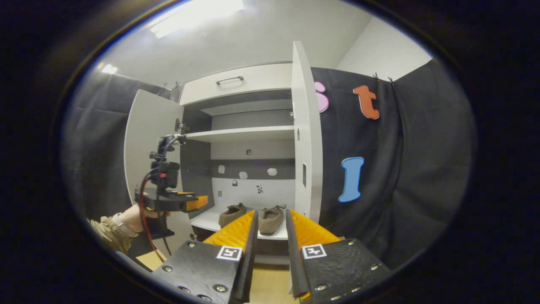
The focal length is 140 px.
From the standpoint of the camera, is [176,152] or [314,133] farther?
[176,152]

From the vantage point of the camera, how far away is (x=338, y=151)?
67.7 centimetres

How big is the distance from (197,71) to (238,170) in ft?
5.29

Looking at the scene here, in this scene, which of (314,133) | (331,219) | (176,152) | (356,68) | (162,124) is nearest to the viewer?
(314,133)

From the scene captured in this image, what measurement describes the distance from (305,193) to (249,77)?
48.7 cm

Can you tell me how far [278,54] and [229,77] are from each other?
1.56 metres

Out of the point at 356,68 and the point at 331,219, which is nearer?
the point at 331,219

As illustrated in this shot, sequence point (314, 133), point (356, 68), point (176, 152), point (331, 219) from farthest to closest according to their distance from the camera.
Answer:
point (356, 68) > point (331, 219) > point (176, 152) > point (314, 133)

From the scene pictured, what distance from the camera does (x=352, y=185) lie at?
2.177ft

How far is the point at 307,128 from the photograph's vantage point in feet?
0.56

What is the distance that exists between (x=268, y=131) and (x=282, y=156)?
0.899 feet

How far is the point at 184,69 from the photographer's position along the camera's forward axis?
101.5 cm

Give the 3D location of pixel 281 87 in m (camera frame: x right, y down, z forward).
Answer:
(0.038, -0.270, 0.420)

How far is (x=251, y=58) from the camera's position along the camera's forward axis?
1390 millimetres

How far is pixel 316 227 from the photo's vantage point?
9.9 cm

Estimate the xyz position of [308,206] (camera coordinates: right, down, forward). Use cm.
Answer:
(5.1, 7.9, 16.7)

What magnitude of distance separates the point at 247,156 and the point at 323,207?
545 mm

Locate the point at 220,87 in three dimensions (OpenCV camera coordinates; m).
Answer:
(-0.199, -0.305, 0.451)

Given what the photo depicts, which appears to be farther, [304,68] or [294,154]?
[294,154]

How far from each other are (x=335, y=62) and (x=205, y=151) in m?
2.62

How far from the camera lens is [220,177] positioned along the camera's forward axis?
0.75m

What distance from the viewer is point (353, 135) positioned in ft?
2.19

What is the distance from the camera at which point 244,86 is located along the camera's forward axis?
438 millimetres
